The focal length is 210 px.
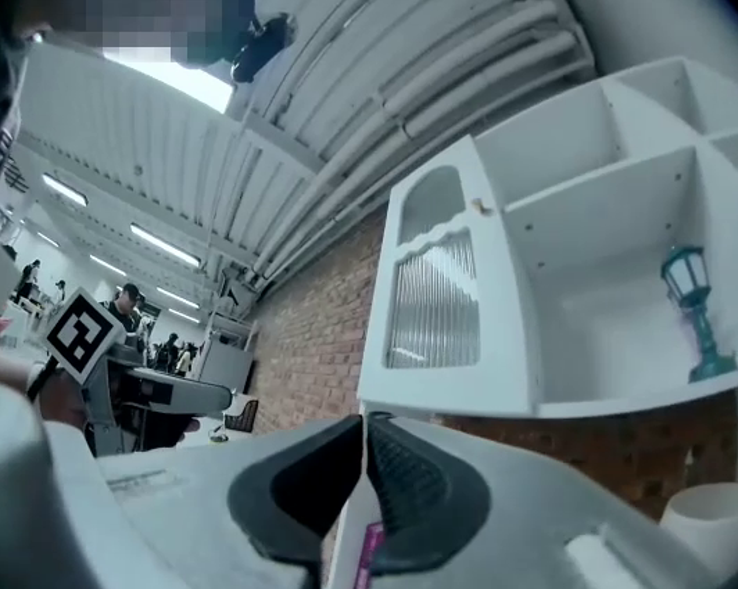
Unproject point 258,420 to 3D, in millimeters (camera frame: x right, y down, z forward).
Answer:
(-939, 1067, 1479)

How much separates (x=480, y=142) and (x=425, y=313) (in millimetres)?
509

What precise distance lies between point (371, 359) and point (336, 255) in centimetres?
135.2

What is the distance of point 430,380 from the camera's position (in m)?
0.28

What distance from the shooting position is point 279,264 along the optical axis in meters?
2.22

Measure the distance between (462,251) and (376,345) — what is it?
24.0cm

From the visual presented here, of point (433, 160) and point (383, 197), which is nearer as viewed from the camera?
point (433, 160)

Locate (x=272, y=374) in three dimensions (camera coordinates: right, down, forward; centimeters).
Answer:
(-83.2, 68.9, 163.0)

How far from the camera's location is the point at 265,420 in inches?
54.46

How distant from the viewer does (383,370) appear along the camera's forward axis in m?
0.36

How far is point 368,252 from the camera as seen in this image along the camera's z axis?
1.29 m

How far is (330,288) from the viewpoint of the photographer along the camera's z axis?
4.769 feet

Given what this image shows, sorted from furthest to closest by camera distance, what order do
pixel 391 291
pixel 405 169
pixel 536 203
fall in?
pixel 405 169 → pixel 391 291 → pixel 536 203

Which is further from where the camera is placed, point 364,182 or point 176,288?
point 176,288

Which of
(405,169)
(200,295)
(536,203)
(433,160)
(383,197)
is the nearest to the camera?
(536,203)

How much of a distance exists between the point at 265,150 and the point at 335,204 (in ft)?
2.28

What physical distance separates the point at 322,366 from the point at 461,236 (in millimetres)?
1004

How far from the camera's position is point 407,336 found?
36.7 cm

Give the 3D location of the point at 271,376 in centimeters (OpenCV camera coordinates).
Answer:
(-85.7, 71.2, 165.0)

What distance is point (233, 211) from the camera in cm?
205.2

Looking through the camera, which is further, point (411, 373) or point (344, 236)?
point (344, 236)

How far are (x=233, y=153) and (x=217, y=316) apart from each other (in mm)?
1903

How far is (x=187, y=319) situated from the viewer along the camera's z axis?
397.7 centimetres
